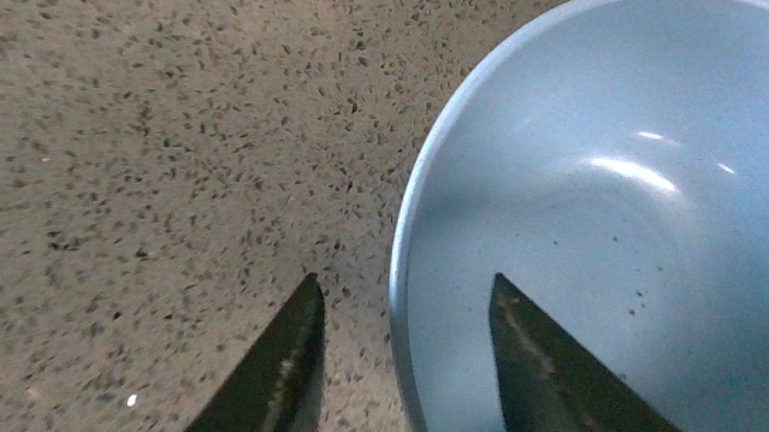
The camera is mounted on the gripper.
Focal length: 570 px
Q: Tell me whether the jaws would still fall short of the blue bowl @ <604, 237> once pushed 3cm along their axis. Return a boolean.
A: True
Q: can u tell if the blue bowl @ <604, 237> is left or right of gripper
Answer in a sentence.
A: Relative to the end effector, the blue bowl @ <604, 237> falls on the right.
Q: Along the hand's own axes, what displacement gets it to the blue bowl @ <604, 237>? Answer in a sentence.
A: The hand-frame displacement from the fingertips to the blue bowl @ <604, 237> is 6.3cm right, 2.4cm down and 4.9cm forward.
